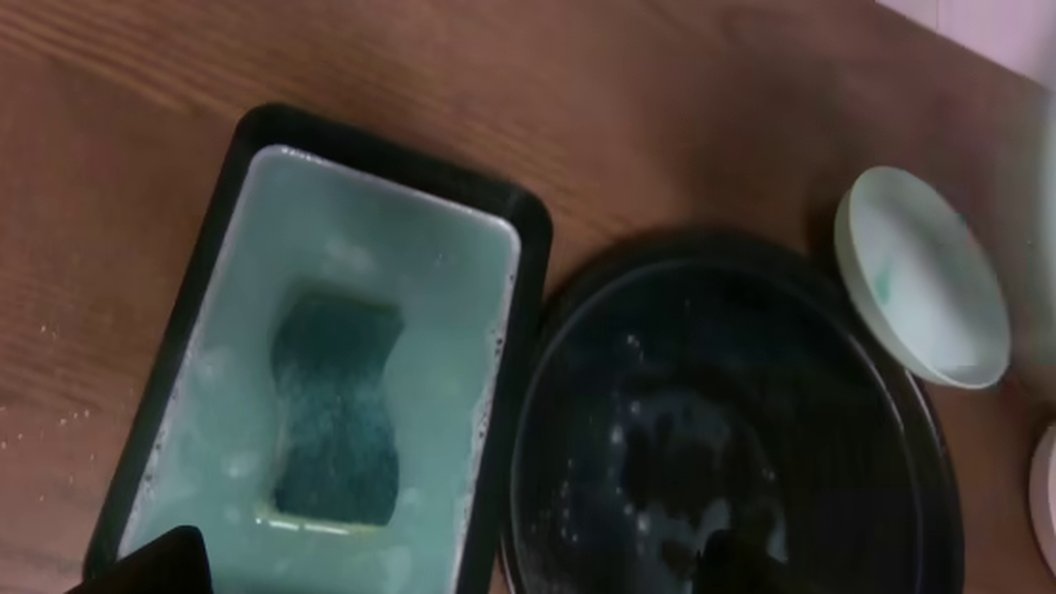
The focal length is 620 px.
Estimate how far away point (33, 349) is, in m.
0.31
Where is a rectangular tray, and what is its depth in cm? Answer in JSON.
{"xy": [153, 448], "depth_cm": 31.2}
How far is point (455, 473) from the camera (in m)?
0.35
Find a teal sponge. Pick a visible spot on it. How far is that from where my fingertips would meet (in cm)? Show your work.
Where the fingertips would meet: at (444, 563), depth ≈ 9.5 cm
Teal sponge: at (333, 412), depth ≈ 33.9 cm
Forward = object depth - fingertip depth = 33.9 - 9.5 = 24.4 cm
Right of the fingertips ≈ -6.3 cm
Down from the fingertips ≈ 0.3 cm
Straight-line distance = sqrt(forward^2 + right^2 + down^2) = sqrt(24.4^2 + (-6.3)^2 + 0.3^2) = 25.2 cm
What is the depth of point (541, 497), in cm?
36.6
